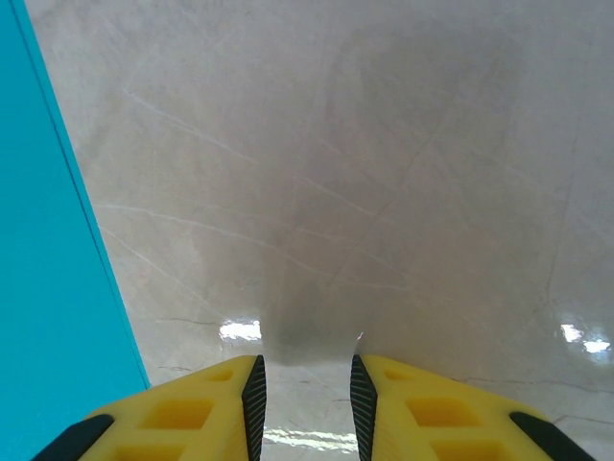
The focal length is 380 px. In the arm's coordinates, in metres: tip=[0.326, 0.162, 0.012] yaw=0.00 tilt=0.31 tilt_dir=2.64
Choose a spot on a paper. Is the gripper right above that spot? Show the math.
Paper: pixel (48, 288)
Going straight down, the gripper lands at: (311, 366)
Error right in the picture ~ -0.083 m
Error up in the picture ~ 0.012 m
Picture right, in the arm's axes = (cos(yaw), sin(yaw)) = (cos(0.00), sin(0.00)) = (1.000, 0.000)
Picture up, in the arm's axes = (-sin(yaw), cos(yaw)) = (0.000, 1.000)
Move = error right * picture right + error up * picture up = -0.083 * (1.000, 0.000) + 0.012 * (0.000, 1.000) = (-0.083, 0.012) m
New position = tip + move = (0.326, 0.162) + (-0.083, 0.012) = (0.243, 0.174) m
Distance to move = sqrt((-0.083)**2 + 0.012**2) = 0.084 m
Lined up (within 0.02 m)? 0.084 >= 0.02, so no
